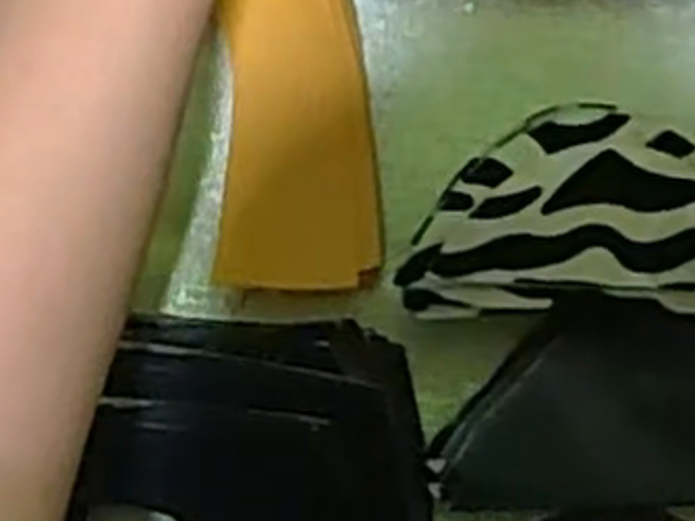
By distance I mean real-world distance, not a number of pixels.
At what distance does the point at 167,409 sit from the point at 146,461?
0.020m

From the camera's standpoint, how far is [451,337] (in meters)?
0.512

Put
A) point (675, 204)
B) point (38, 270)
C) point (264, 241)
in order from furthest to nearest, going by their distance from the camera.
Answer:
point (264, 241) → point (675, 204) → point (38, 270)

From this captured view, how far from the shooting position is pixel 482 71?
50.4 centimetres

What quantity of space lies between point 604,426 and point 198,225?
0.159 metres

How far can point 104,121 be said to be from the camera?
333mm

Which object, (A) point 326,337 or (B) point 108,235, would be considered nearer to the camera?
(B) point 108,235

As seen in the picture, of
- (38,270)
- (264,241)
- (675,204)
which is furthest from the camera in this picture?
(264,241)

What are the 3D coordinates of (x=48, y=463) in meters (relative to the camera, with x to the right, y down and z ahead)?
(-0.070, 0.047, 0.329)

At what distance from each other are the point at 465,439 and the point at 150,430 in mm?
109

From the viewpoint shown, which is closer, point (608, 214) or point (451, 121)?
point (608, 214)

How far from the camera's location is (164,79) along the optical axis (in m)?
0.345

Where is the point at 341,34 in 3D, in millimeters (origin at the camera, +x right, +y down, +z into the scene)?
(-2, -75, 479)

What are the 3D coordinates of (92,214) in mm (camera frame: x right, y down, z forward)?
(-60, -11, 334)

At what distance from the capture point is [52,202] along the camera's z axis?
32.7 centimetres

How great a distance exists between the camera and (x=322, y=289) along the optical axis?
48.4 cm

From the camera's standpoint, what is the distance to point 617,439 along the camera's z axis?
47.6cm

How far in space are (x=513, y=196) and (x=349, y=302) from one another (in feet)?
0.305

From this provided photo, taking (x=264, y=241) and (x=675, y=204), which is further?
(x=264, y=241)

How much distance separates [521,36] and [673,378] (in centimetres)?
13.1

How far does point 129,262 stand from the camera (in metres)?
0.346

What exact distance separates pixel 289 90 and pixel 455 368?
0.384 ft

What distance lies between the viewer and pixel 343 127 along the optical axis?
481 millimetres
